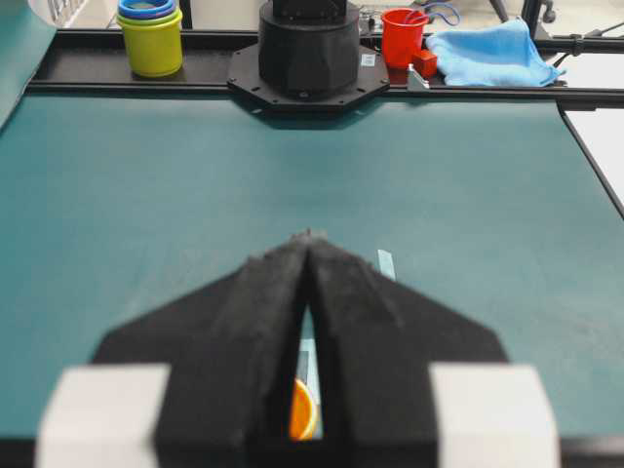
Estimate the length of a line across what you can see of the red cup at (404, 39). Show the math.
Real size ≈ 5.3 cm
Endpoints: (382, 39), (421, 39)
Size in the image = 421 - 382 = 39 px
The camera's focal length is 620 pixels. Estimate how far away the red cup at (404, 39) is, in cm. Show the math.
Depth = focal length × real size / size in the image = 620 × 5.3 / 39 = 84.3 cm
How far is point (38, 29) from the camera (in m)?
0.867
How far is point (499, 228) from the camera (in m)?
0.598
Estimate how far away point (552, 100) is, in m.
0.826
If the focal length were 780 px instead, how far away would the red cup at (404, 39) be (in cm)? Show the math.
Depth = focal length × real size / size in the image = 780 × 5.3 / 39 = 106.0 cm
